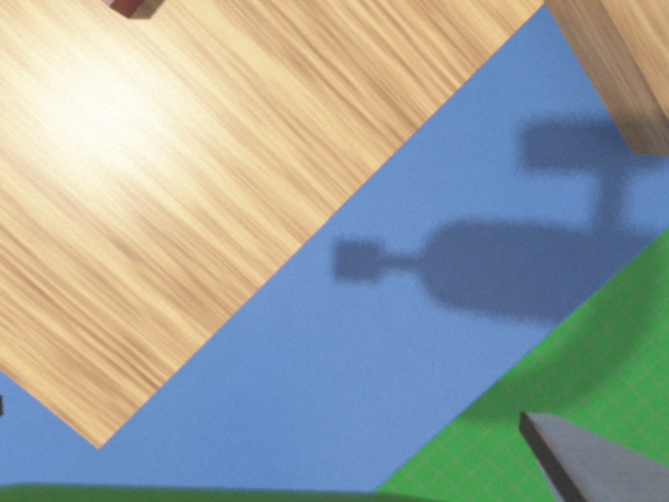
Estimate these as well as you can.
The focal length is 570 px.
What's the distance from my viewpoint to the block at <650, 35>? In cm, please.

25.5 centimeters.

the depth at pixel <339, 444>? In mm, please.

345 millimeters.

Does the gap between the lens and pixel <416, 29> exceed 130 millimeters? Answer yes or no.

Yes.

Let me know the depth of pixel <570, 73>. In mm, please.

306 millimeters.

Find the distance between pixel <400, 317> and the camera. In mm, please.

330 millimeters.

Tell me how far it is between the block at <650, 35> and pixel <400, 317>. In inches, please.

7.3 inches.

